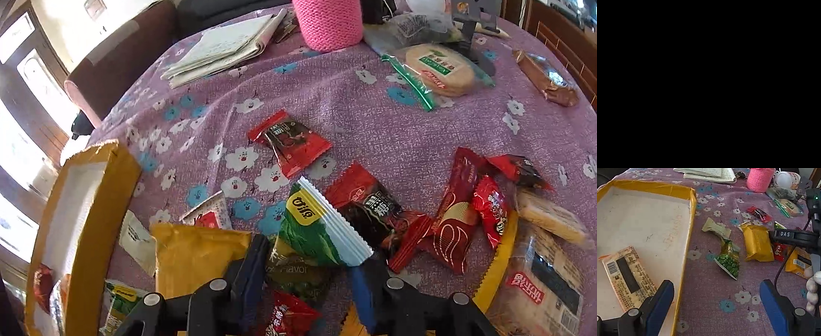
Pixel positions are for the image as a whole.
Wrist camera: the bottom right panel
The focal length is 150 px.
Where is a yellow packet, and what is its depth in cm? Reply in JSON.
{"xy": [758, 242], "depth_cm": 26.8}
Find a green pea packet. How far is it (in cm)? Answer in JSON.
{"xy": [730, 261], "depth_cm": 22.9}
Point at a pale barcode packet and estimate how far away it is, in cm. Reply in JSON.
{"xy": [629, 275], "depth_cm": 17.2}
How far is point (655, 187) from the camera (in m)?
0.314
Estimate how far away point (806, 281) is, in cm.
26.7
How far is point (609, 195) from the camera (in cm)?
28.1
